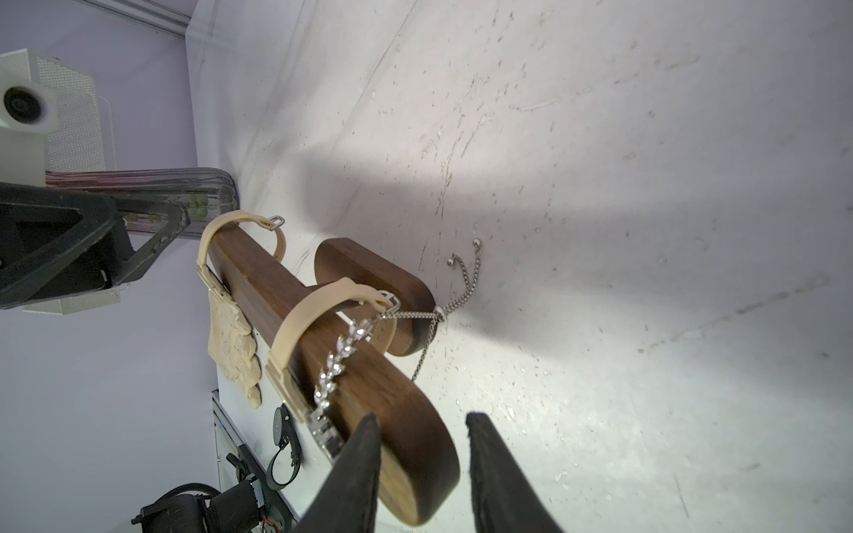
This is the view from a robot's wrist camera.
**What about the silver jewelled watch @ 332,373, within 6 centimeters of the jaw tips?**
Yes.

